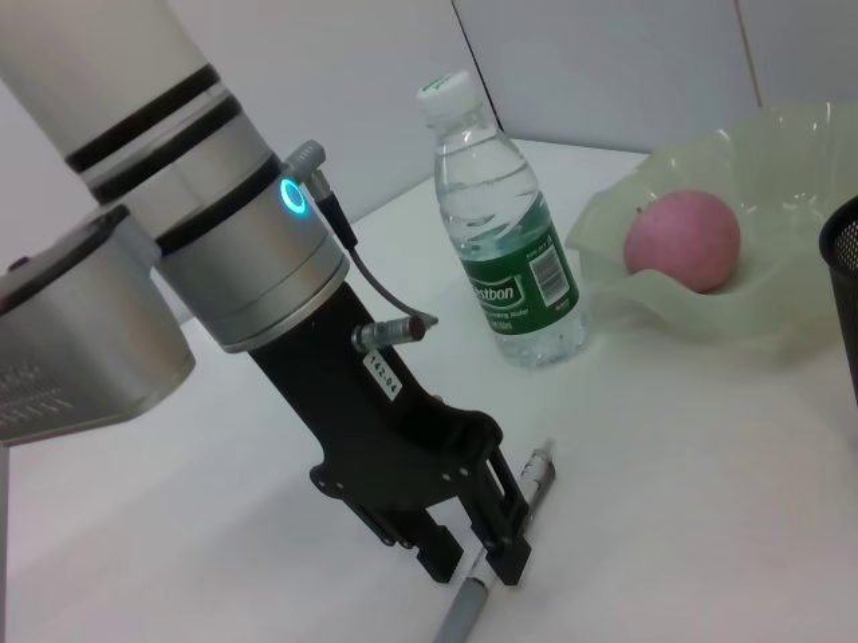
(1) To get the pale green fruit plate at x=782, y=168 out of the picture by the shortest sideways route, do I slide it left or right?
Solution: right
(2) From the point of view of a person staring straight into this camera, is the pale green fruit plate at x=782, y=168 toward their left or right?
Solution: left
